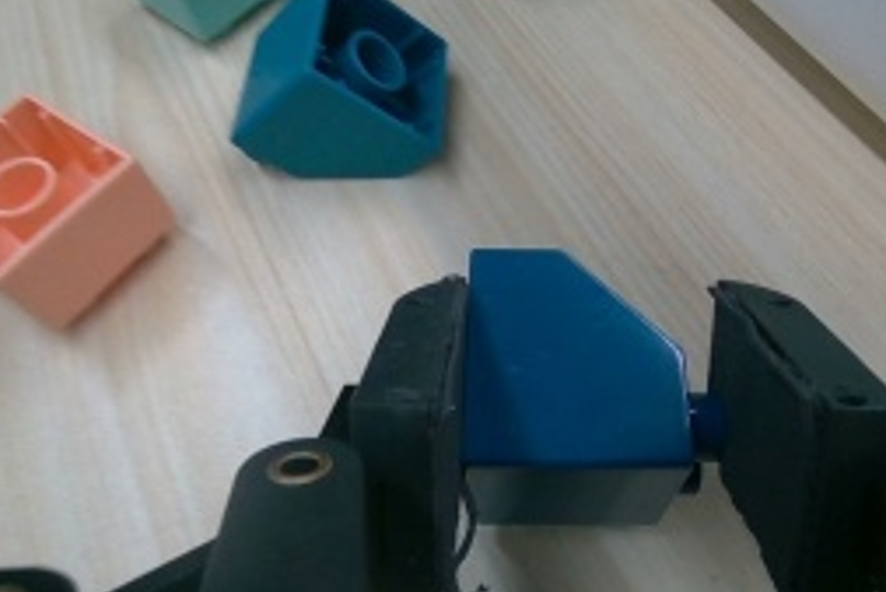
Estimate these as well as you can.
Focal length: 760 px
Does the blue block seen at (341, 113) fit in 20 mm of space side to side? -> no
